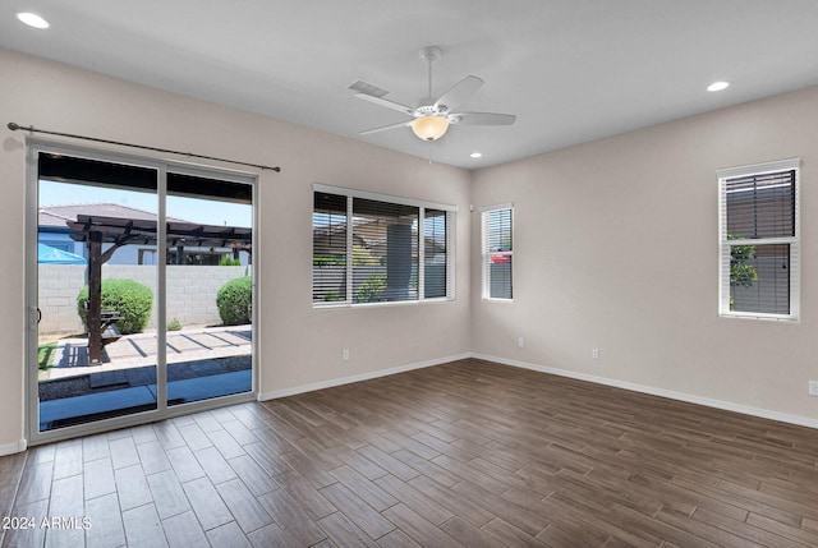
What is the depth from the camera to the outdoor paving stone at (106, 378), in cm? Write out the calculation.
Edge pixels: (89, 381), (127, 377)
True span parallel to the image plane ≈ 33.5 cm
Apparent span = sqrt((127 - 89)^2 + (381 - 377)^2) = 38 px
Focal length ≈ 400 px
Depth = focal length * true span / apparent span = 400 * 33.5 / 38 = 352.6 cm
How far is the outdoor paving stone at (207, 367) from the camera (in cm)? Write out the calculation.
Edge pixels: (192, 369), (223, 365)
True span parallel to the image plane ≈ 32.2 cm
Apparent span = sqrt((223 - 192)^2 + (369 - 365)^2) = 31 px
Depth = focal length * true span / apparent span = 400 * 32.2 / 31 = 415.5 cm
